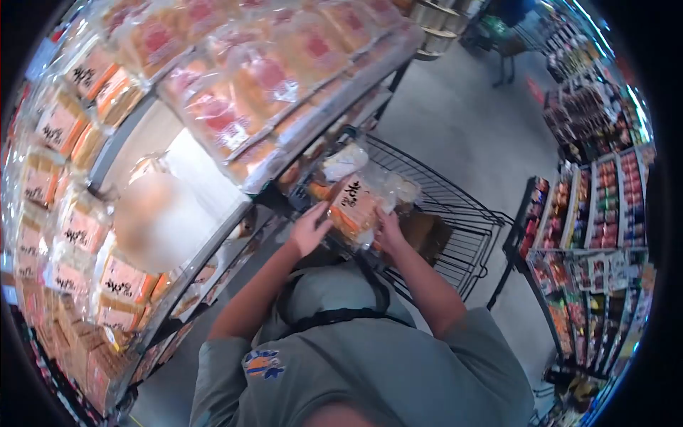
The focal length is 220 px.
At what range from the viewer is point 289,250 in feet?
1.568

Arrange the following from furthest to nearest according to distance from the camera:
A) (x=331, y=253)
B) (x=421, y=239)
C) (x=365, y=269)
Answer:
(x=331, y=253), (x=421, y=239), (x=365, y=269)

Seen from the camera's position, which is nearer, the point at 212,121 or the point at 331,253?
the point at 212,121

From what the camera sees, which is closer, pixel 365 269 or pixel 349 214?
pixel 365 269

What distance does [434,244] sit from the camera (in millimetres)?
819

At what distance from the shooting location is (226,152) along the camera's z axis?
17.30 inches

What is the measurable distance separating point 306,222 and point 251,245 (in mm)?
729

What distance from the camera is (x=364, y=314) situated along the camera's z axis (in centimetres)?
34.8

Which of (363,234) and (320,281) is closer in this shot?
(320,281)

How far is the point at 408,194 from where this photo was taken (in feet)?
2.616

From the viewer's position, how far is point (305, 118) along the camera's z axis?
54.2 cm

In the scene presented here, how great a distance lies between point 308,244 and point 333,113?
1.363 ft

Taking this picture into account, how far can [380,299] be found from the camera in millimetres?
389

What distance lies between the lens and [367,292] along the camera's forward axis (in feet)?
1.343

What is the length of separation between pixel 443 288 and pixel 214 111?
61.1 cm

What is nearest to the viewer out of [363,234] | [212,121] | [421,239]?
[212,121]

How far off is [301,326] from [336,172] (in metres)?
0.525

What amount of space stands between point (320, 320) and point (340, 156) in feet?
1.831

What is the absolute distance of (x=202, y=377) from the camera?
0.229 metres

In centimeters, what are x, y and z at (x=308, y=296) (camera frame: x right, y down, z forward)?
(-3.9, 15.5, 39.4)

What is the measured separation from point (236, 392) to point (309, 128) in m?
0.628

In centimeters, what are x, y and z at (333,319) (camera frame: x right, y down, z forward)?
(0.7, 16.9, 32.7)

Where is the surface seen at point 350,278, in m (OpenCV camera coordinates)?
(0.046, 0.136, 0.450)
